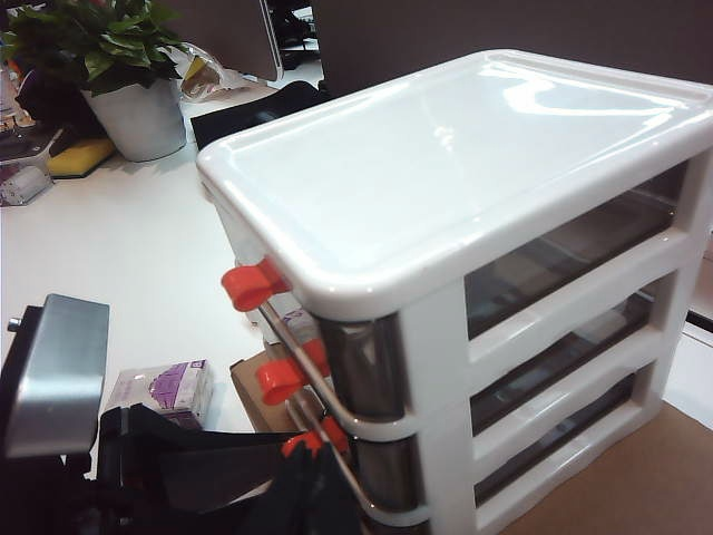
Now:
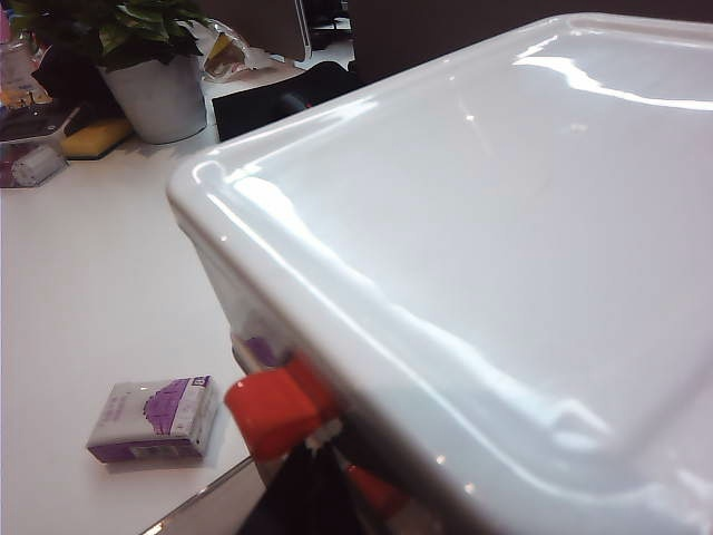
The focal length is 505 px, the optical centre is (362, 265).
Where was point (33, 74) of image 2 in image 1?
[17, 98]
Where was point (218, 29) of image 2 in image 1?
[193, 52]
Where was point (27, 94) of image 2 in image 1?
[9, 117]
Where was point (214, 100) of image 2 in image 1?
[192, 119]
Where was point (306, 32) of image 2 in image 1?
[277, 54]
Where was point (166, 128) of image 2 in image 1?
[148, 147]
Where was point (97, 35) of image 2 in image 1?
[82, 62]
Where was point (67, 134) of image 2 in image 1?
[52, 154]
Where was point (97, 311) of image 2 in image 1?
hidden
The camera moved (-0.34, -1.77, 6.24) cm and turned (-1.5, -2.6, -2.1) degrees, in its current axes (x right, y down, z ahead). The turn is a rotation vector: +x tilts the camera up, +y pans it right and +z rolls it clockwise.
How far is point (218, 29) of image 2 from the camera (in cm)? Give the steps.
In image 1: (193, 52)
Lens distortion: small
Without the rotation = (193, 52) rotated by (1.5, 2.6, 2.1) degrees = (224, 34)
Parallax in x = 224 - 218 = 6 px, too small to triangulate
Depth by eye ~ 114.1 cm
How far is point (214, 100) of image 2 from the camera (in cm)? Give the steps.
In image 1: (192, 119)
Lens distortion: small
Without the rotation = (192, 119) rotated by (1.5, 2.6, 2.1) degrees = (222, 101)
Parallax in x = 222 - 214 = 8 px, too small to triangulate
Depth by eye ~ 94.6 cm
